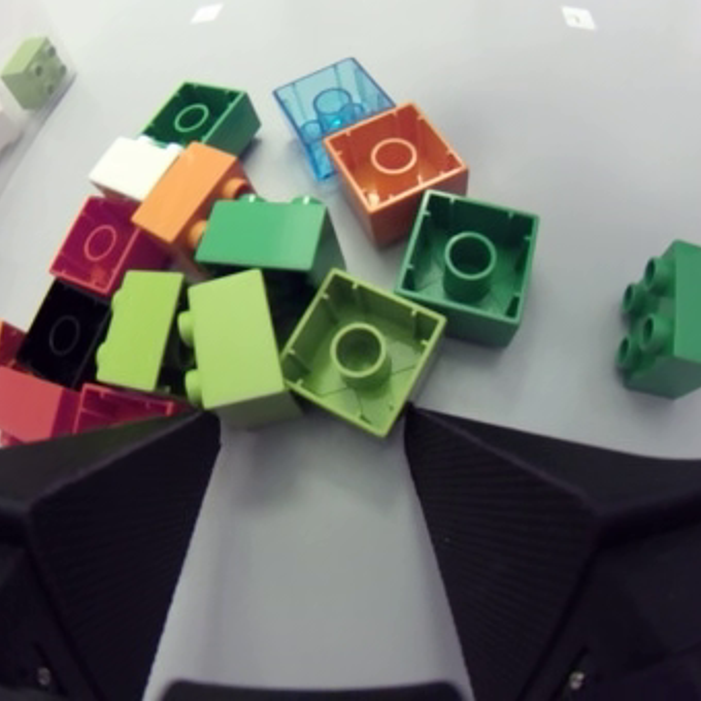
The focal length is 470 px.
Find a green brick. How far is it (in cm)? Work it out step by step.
Pixel: (359, 351)
Endpoints: (330, 410), (388, 294)
Apparent size = sqrt((388 - 330)^2 + (410 - 294)^2) = 130 px
Actual size ≈ 3.2 cm
Depth = focal length * actual size / apparent size = 470 * 3.2 / 130 = 11.6 cm
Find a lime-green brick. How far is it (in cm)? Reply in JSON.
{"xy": [145, 302], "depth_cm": 11.7}
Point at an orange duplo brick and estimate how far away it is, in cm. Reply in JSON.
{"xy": [396, 161], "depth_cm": 13.4}
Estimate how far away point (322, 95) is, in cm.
14.5
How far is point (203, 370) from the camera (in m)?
0.105
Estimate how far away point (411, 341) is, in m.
0.118
